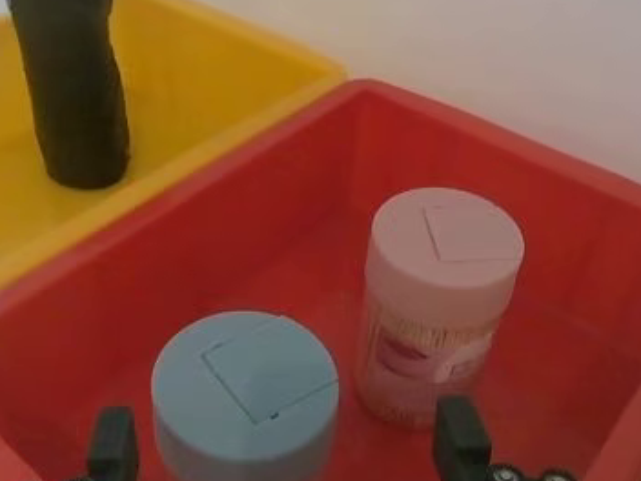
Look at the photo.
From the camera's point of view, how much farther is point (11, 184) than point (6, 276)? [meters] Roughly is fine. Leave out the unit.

0.14

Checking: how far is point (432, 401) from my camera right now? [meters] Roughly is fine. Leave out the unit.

0.26

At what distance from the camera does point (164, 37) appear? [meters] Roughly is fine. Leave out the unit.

0.40

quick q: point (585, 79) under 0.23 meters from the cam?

No

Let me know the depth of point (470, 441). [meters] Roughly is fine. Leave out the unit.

0.16

